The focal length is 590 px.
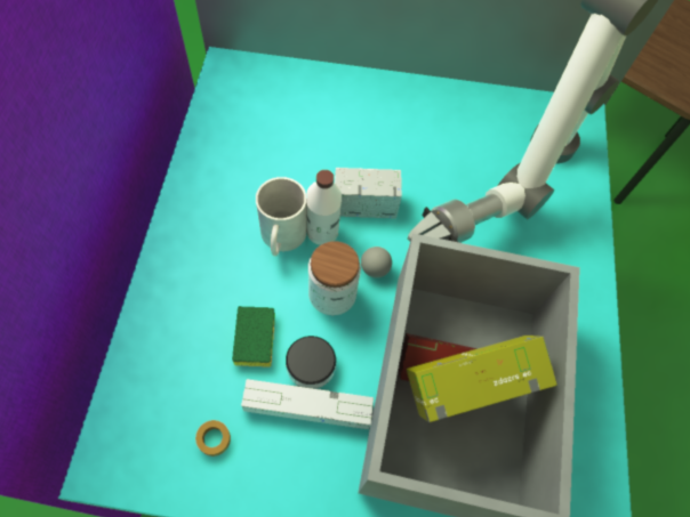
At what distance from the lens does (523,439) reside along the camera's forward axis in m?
0.962

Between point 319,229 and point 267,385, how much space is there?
0.962 ft

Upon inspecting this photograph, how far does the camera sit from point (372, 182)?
1.091m

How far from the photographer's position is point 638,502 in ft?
5.359

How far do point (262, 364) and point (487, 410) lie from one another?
1.253 feet

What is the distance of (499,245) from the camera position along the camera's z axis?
3.717 feet

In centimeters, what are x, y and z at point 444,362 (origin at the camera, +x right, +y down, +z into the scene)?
(14.4, 15.0, 85.4)

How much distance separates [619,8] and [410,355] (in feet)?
1.876

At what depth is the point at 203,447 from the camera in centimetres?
91.1

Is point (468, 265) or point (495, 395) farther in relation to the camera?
point (468, 265)

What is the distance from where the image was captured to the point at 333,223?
3.451 ft

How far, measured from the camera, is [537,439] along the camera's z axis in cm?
89.8

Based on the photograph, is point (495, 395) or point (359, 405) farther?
point (359, 405)

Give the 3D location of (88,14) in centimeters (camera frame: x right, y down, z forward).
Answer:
(-39.5, -37.7, 90.6)

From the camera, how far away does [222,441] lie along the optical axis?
918 mm

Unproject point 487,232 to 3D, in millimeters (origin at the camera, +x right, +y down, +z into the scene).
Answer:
(272, -50, 1145)

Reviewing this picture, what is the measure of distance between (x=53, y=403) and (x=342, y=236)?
1.911 feet

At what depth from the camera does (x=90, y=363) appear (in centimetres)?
108.8

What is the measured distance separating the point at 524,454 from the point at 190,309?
61.0 centimetres

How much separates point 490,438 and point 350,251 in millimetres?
380
